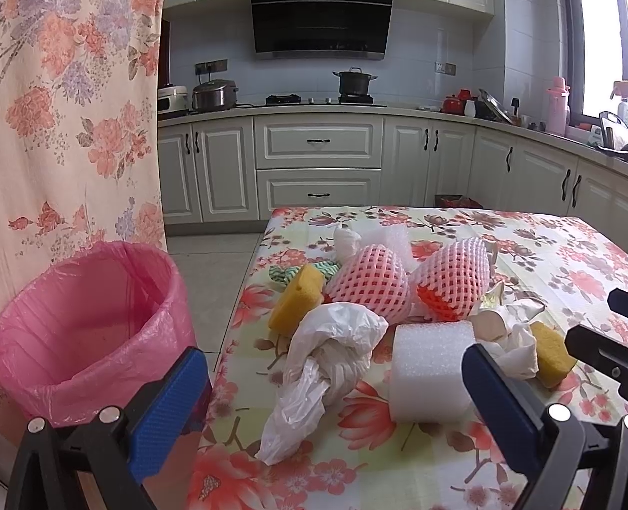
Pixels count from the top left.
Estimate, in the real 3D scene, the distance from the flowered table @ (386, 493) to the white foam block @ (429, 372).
about 9.3 centimeters
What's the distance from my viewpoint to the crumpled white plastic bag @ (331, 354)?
about 22.0 centimeters
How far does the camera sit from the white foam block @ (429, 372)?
about 18.1 centimeters
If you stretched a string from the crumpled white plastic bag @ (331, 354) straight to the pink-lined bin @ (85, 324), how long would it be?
about 34.1 centimeters
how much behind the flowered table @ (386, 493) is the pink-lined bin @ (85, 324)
about 16.8 centimeters
